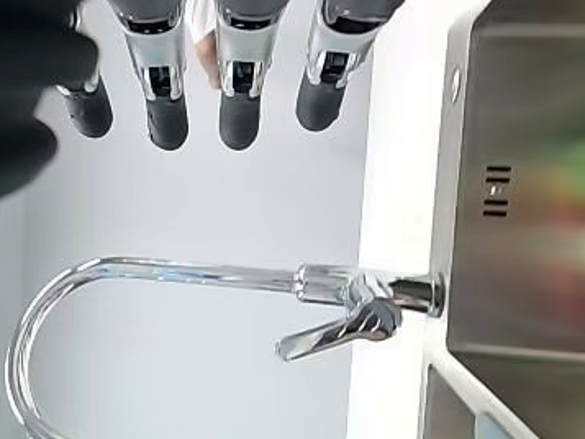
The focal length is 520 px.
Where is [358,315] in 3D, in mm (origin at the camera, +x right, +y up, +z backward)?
(53, -80, -455)

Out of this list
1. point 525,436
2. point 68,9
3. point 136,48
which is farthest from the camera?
point 525,436

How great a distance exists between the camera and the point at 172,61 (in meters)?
0.143

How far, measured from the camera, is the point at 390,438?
2.698 ft

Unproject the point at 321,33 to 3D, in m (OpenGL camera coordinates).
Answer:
(0.008, 0.051, -0.144)

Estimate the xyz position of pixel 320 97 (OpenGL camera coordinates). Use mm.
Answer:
(9, 40, -174)

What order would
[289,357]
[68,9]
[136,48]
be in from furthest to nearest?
[289,357] → [136,48] → [68,9]

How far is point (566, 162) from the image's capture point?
0.461 m

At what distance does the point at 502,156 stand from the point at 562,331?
0.151 meters

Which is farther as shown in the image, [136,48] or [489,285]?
[489,285]

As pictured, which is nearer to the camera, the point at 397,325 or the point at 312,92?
the point at 312,92

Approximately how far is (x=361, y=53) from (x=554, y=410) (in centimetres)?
28.7

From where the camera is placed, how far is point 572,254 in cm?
46.8

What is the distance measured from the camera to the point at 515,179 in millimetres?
467

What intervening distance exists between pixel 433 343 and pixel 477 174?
0.541 feet

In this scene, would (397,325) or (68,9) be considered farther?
(397,325)

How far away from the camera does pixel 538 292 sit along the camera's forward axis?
0.475m

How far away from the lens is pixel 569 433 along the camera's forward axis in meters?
0.307

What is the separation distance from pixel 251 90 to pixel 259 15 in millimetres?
52

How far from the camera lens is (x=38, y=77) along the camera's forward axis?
61 millimetres

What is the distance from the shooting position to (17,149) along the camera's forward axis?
0.193 feet

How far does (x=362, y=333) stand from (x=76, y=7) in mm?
409

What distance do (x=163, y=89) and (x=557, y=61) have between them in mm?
395
